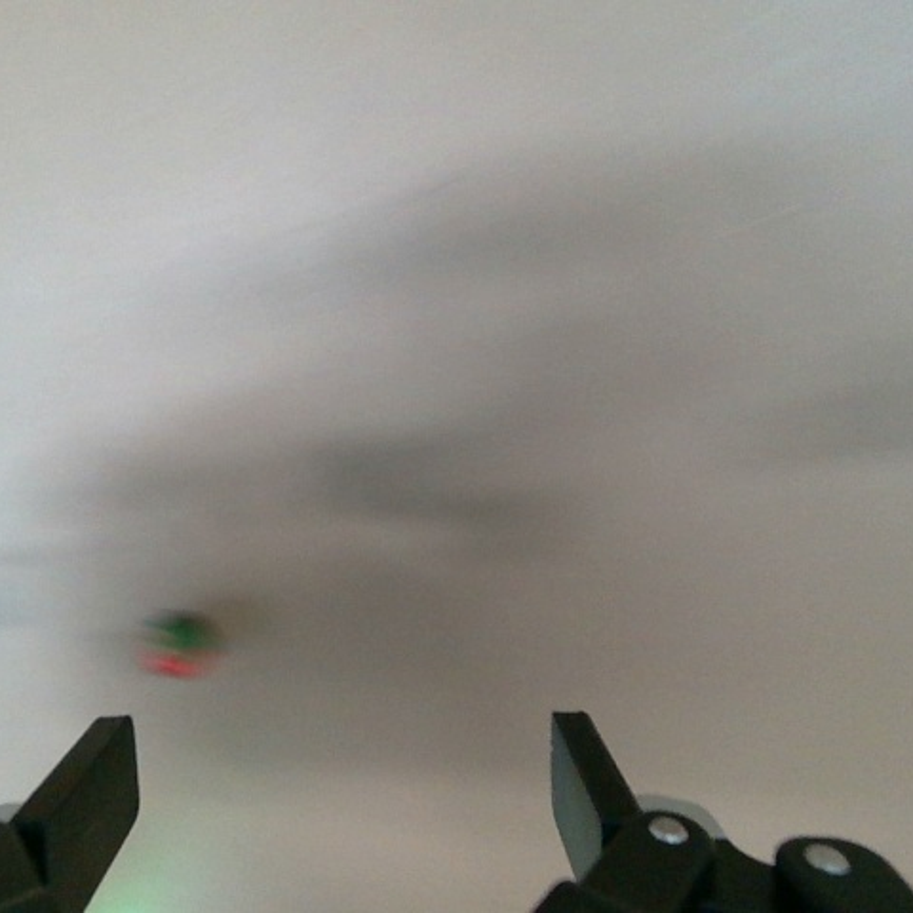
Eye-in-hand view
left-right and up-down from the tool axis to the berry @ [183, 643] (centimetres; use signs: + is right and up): (-11, -7)
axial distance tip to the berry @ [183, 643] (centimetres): 25
